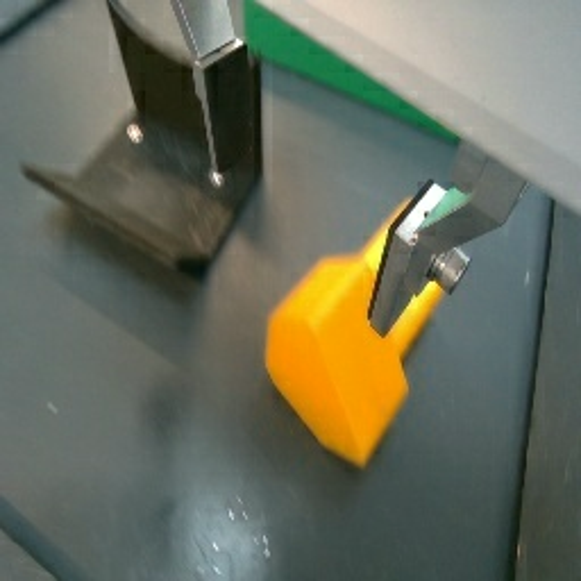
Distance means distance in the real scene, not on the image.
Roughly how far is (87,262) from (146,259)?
0.040m

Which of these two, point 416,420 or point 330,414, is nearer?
point 330,414

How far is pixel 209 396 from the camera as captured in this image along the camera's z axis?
205mm

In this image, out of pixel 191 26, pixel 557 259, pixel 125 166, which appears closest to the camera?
pixel 191 26

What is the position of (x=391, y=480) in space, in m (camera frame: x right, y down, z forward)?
(0.058, 0.076, 0.188)

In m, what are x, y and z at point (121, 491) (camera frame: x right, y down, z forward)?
(-0.084, 0.078, 0.182)

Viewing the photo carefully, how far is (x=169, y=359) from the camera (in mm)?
213

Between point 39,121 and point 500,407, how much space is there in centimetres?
38.1

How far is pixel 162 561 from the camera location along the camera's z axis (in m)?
0.170

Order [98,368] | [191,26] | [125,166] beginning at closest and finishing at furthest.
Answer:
[191,26], [98,368], [125,166]

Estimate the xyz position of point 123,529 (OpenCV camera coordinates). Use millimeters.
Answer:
(-80, 90, 175)

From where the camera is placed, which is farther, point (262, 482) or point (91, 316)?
point (91, 316)

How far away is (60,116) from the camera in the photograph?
300 mm

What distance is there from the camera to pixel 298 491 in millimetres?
185

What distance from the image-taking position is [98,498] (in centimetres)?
18.1

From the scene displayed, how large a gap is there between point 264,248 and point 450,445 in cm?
14.8

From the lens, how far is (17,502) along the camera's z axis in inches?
7.04

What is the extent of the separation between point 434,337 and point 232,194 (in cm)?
15.7

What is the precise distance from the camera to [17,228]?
0.821 ft

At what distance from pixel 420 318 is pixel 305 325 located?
3.38 inches

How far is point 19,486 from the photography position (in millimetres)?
182

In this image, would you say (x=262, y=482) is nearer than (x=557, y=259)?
Yes

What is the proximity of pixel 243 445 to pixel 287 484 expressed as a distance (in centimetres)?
2.8
